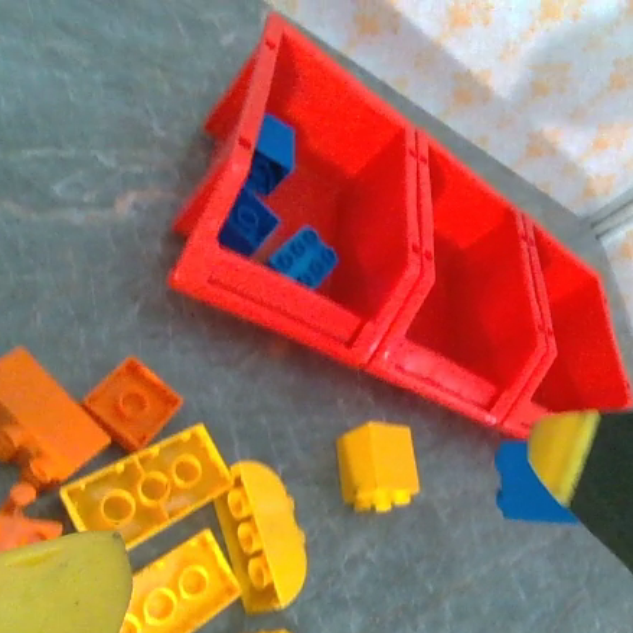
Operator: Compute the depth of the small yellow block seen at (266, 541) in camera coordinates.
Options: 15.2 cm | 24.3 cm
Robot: 24.3 cm
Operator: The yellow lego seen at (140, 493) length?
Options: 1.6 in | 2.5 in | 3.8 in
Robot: 2.5 in
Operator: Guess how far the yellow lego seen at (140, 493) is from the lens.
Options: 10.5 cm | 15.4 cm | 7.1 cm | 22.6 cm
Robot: 22.6 cm
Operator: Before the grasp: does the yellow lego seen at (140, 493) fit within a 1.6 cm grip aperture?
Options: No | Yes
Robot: No
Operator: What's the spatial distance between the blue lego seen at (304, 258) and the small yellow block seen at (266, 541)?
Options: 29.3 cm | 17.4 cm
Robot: 17.4 cm
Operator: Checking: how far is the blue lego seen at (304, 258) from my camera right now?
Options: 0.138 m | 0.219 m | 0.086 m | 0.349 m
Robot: 0.349 m
